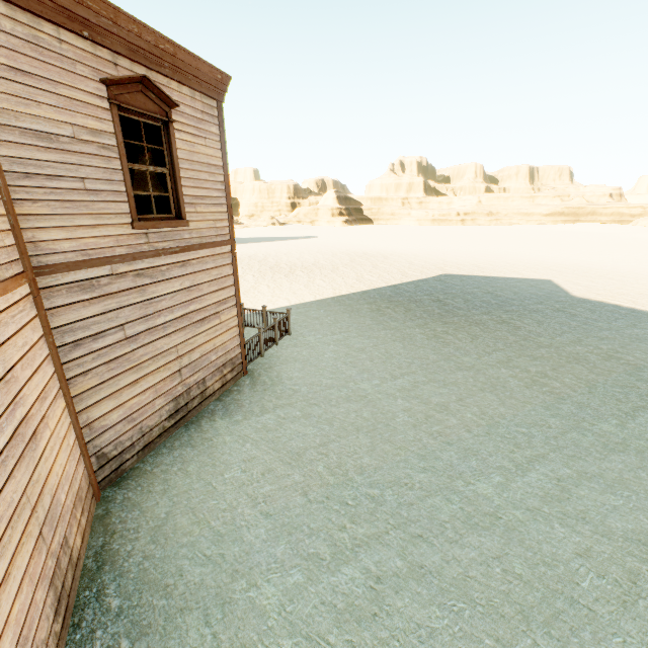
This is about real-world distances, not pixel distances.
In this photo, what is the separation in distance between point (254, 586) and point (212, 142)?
25.8ft

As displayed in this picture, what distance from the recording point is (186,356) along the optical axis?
691 centimetres

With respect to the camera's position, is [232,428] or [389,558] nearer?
[389,558]

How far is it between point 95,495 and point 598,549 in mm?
7424

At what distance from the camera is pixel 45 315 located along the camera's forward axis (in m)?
4.25

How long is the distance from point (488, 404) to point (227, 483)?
6.05 meters

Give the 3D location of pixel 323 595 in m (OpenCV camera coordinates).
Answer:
(-0.01, 3.29, 3.92)

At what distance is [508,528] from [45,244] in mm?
7523

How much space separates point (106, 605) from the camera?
3828 millimetres

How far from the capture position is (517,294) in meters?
17.7

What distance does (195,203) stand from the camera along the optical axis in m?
6.67

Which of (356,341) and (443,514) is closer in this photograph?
(443,514)

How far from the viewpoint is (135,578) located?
13.5 feet

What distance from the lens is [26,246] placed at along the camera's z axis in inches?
159

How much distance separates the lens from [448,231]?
222ft

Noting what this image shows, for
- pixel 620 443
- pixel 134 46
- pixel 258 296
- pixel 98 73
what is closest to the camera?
pixel 98 73

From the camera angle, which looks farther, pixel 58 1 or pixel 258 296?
pixel 258 296

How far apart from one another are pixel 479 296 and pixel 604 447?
39.3 feet

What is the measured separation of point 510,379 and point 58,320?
995 cm

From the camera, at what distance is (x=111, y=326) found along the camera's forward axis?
522cm

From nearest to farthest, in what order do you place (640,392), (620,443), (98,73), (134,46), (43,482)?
(43,482), (98,73), (134,46), (620,443), (640,392)

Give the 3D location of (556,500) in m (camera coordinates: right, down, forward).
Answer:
(3.71, 2.82, 5.18)

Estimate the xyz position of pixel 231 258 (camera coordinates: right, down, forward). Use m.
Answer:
(-2.29, -1.61, 8.00)
